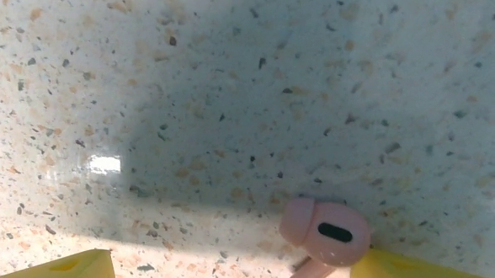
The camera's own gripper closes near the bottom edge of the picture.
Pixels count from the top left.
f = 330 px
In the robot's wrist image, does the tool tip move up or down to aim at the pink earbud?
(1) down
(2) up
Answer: (2) up
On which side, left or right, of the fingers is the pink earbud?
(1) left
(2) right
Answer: (2) right
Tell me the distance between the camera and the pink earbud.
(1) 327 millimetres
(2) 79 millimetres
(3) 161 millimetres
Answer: (2) 79 millimetres
